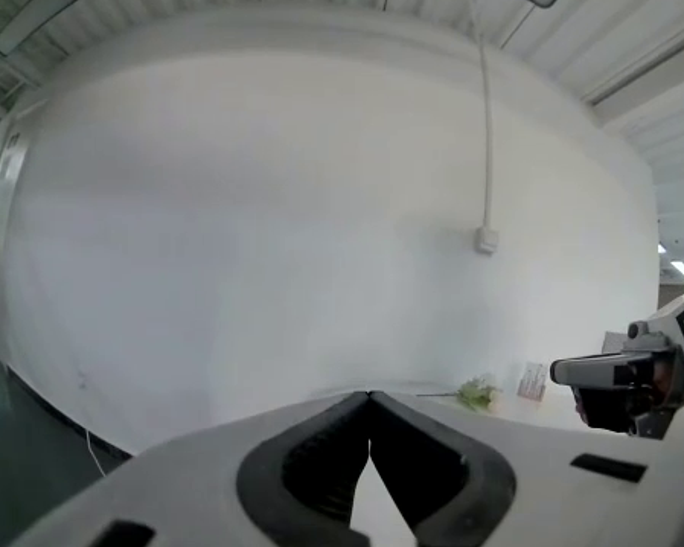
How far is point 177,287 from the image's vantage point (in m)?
0.768

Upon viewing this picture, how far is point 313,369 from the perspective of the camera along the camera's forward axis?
76.5cm

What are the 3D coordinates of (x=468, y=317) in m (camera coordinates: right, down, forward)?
(0.478, 0.168, 0.784)

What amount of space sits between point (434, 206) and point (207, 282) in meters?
0.871

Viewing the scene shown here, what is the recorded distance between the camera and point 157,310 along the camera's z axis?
2.502ft

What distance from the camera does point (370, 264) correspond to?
784mm

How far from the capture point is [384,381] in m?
0.763

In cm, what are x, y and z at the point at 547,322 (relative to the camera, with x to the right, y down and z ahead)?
(92.6, 21.8, 79.4)

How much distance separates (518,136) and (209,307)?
5.009 ft

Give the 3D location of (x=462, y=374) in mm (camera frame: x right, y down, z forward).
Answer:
(462, 392, 772)

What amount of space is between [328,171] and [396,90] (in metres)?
0.494

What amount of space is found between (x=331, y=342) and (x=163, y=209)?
0.821 meters

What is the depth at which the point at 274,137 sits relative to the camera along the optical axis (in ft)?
2.608

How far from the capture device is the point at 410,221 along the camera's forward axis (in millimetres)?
794

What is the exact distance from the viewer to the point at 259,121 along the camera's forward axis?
796 mm

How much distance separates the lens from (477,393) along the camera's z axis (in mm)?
614

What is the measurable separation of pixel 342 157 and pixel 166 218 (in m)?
0.706

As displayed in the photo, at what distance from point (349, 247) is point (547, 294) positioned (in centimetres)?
91.3
